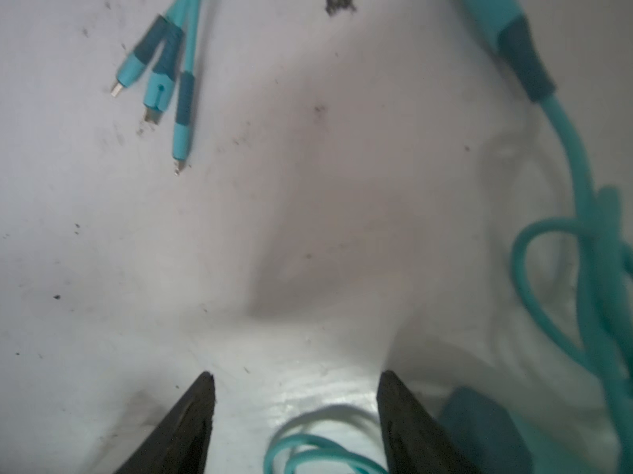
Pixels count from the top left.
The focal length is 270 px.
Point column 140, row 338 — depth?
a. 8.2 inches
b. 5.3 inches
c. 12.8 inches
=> b. 5.3 inches
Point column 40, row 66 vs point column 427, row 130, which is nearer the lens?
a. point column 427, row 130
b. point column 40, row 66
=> a. point column 427, row 130
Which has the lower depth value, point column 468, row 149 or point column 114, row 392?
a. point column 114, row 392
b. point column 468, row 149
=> b. point column 468, row 149
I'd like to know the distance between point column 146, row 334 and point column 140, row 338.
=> 0.2 inches
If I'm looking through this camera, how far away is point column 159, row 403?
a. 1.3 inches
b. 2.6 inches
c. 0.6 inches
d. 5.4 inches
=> d. 5.4 inches
